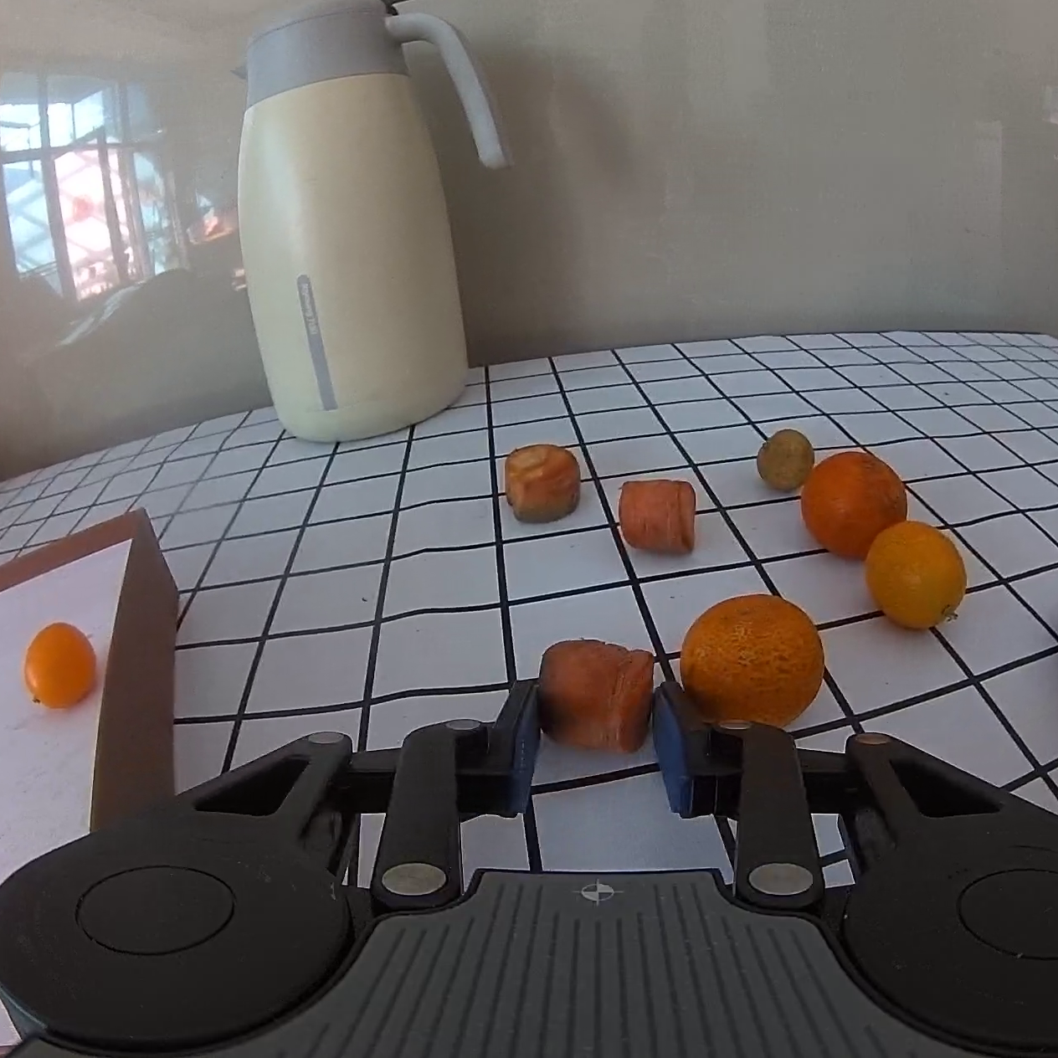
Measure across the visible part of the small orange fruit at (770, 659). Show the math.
Real span ~ 4.0 cm
Endpoints: (680, 653), (824, 664)
Span in pixels = sqrt((824 - 680)**2 + (664 - 653)**2) = 144 px
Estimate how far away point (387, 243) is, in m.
0.311
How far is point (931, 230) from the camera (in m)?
0.480
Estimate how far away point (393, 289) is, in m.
0.324
